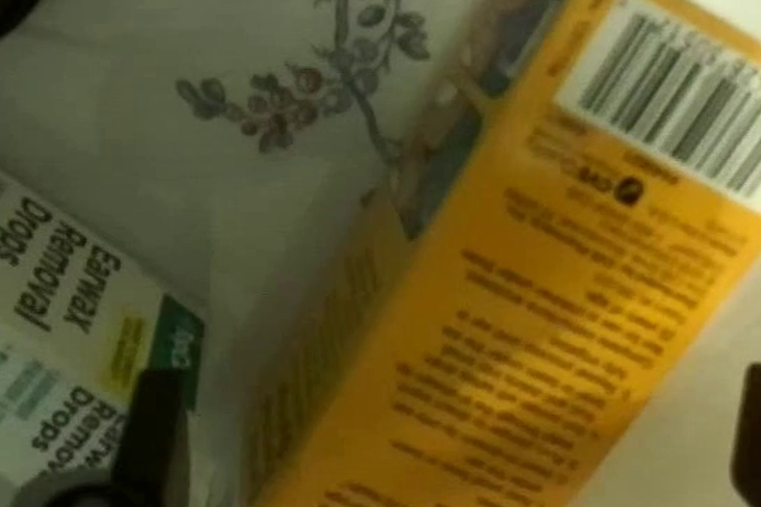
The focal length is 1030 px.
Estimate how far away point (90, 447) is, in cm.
17.2
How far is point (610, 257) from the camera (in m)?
0.160
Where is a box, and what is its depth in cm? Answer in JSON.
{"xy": [626, 139], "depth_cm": 15.2}
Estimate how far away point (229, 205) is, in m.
0.204
